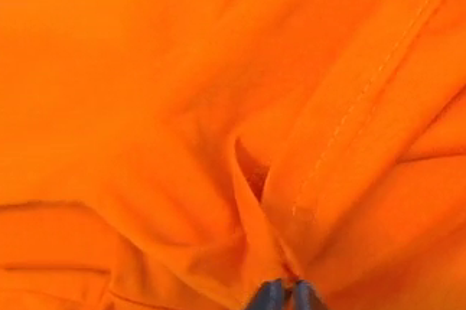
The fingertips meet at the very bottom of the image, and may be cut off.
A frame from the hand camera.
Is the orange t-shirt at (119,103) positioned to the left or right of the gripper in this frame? left
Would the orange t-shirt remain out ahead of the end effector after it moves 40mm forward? Yes.
